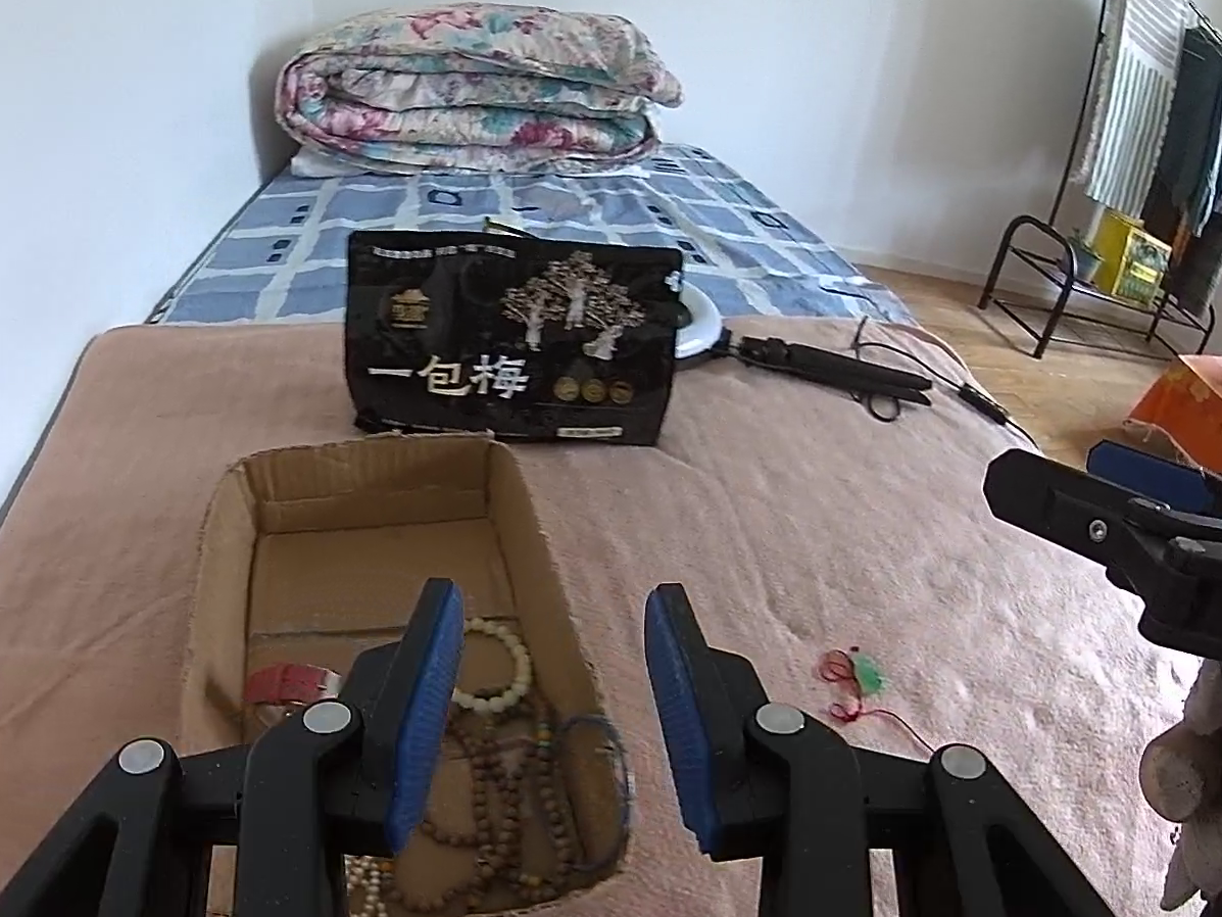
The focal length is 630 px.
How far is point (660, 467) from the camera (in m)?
0.461
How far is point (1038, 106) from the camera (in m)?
1.496
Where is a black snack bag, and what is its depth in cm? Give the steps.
Position in the image: (509, 336)
Edges: (346, 327), (674, 343)
Size in pixels = sqrt((674 - 346)^2 + (343 - 327)^2) = 328 px
Actual size ≈ 23.0 cm
Distance from the camera = focal length * actual size / size in pixels = 630 * 23.0 / 328 = 44.2 cm
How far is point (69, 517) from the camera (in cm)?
34.9
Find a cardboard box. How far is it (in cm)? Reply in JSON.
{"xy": [323, 543], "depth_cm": 36.3}
